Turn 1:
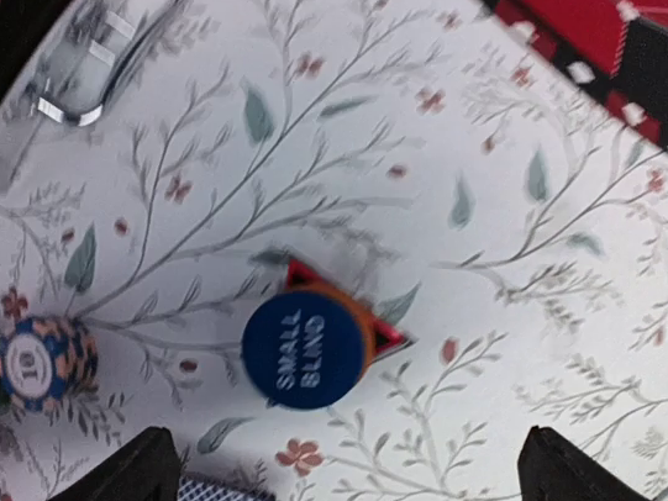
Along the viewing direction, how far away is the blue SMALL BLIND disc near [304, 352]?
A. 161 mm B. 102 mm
A.
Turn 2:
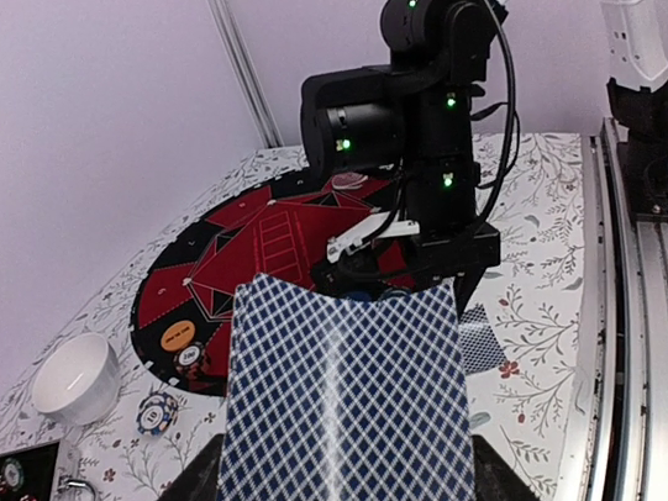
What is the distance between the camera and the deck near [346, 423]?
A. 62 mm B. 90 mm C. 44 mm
B.
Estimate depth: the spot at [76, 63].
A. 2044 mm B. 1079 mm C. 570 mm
C.
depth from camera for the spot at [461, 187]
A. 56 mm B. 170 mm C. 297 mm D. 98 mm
C.
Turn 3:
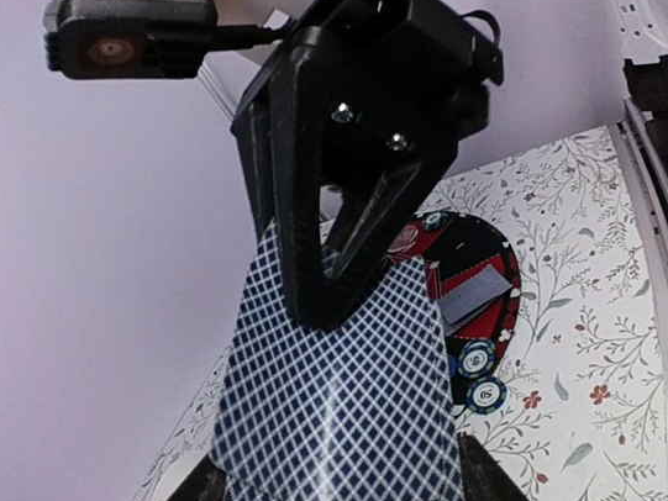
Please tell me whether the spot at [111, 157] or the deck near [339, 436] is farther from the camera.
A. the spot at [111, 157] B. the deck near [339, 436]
A.
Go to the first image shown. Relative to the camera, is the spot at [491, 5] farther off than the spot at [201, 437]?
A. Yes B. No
A.
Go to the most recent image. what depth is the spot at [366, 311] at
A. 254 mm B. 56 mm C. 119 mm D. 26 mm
C.
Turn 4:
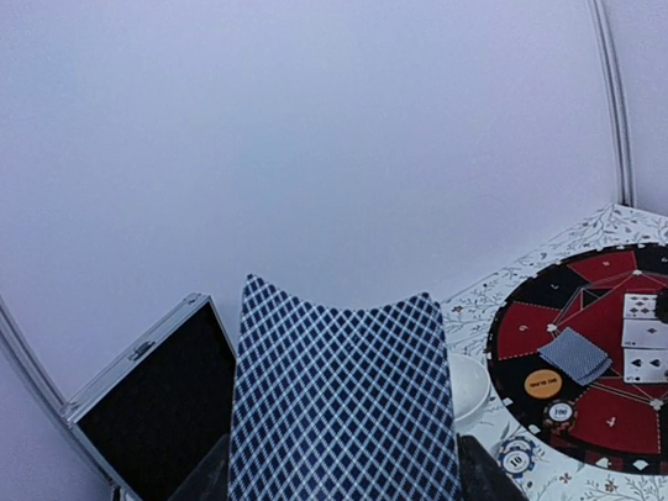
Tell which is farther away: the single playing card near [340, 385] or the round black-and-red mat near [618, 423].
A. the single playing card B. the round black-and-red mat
B.
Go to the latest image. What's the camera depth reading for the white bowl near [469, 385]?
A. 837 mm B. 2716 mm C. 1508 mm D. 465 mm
D.
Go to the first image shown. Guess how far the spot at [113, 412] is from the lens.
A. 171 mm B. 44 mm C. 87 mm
A.
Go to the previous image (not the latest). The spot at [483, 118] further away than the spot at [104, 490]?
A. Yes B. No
B.
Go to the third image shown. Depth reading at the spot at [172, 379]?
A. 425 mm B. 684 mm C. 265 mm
B.
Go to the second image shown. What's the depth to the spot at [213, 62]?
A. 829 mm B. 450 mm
A.
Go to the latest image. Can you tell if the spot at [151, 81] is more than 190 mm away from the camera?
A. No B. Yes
B.
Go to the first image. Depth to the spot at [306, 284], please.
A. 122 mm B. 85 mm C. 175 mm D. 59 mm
C.
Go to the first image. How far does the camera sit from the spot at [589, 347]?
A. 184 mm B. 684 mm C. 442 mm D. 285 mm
A.
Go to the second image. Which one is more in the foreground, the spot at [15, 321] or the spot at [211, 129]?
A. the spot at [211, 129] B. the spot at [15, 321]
B.
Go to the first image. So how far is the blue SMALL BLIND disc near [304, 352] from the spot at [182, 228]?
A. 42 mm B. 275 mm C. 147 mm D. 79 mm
D.
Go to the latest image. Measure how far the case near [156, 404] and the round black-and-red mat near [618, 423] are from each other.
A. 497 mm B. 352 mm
A.
